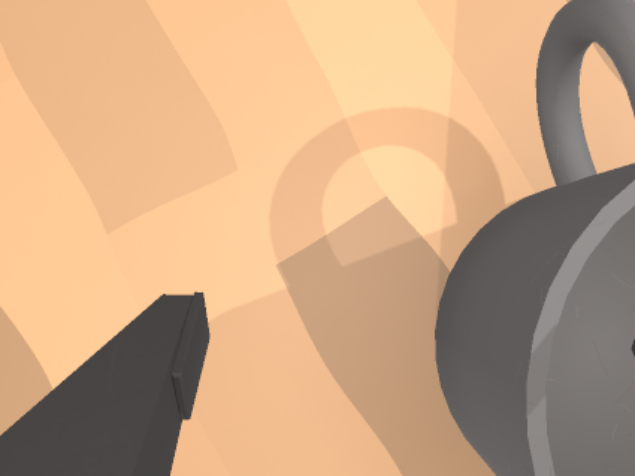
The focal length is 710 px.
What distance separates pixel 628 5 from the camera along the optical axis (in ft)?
0.414

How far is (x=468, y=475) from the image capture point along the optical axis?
0.625ft

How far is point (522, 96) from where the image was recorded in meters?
0.193

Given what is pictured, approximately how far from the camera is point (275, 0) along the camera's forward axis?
194mm

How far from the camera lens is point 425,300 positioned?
0.629 feet

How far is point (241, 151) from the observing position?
0.193 meters

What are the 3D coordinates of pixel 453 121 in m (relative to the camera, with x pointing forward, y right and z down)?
(0.193, 0.037, -0.032)

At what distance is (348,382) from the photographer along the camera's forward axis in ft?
0.627

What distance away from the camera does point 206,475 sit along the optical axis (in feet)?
0.624

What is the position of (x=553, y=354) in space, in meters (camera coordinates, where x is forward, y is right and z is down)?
(0.187, 0.063, 0.031)

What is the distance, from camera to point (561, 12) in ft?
0.477
